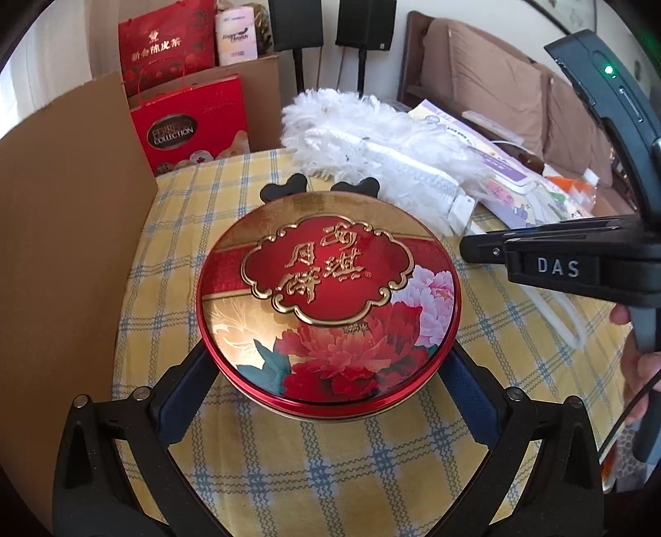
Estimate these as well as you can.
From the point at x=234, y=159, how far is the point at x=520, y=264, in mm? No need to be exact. 274 mm
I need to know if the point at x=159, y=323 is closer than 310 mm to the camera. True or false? true
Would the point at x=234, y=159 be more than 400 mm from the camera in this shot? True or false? false
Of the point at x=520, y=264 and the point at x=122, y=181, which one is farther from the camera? the point at x=122, y=181
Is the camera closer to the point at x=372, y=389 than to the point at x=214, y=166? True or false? true
